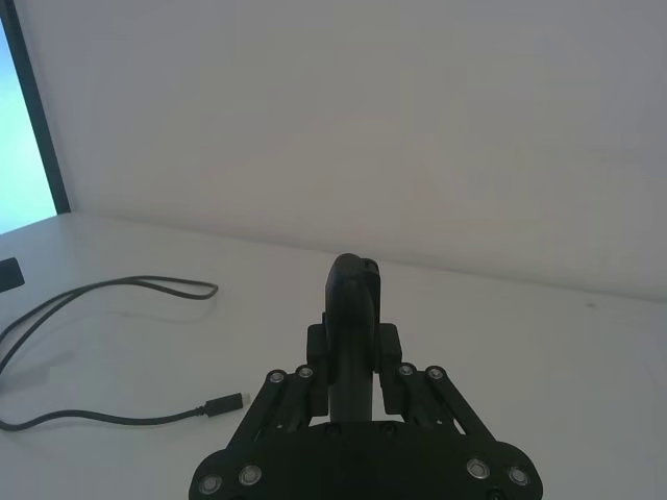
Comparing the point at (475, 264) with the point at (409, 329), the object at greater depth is the point at (475, 264).
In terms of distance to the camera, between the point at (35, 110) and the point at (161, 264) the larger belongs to the point at (35, 110).
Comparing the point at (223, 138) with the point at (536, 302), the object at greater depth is the point at (223, 138).
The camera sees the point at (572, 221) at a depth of 542mm.
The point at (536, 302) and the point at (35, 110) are 927mm apart.
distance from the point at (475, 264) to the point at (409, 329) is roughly 186mm
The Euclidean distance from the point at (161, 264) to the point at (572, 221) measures 589mm.
